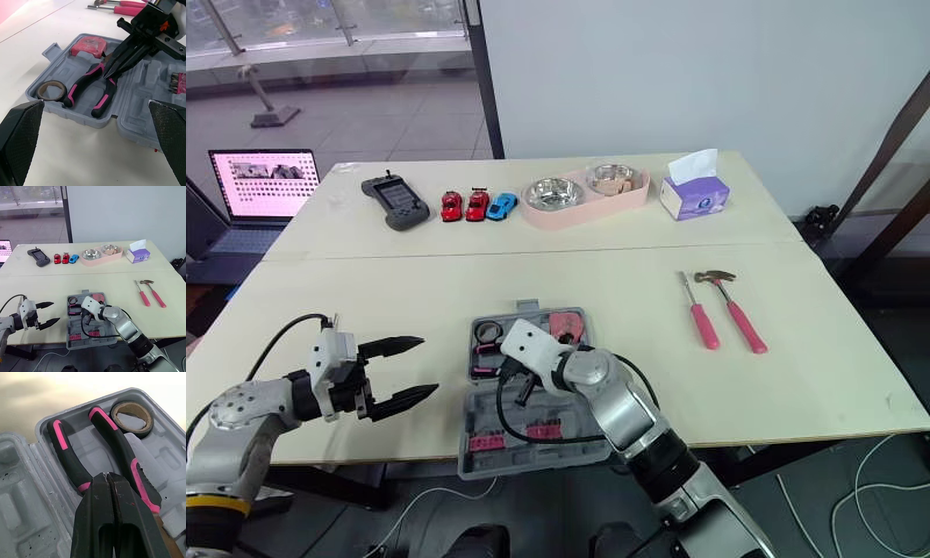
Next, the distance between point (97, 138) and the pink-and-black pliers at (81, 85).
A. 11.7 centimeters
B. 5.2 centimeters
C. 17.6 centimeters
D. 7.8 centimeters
D
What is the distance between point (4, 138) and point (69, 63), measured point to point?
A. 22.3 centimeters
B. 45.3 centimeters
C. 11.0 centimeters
A
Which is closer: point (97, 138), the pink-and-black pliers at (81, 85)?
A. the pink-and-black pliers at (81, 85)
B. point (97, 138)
B
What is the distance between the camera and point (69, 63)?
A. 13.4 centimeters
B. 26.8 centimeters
B
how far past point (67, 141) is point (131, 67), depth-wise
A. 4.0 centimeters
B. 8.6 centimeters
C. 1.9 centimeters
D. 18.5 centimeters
A
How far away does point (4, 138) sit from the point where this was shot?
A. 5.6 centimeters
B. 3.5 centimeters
A
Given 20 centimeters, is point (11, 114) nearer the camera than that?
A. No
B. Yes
B
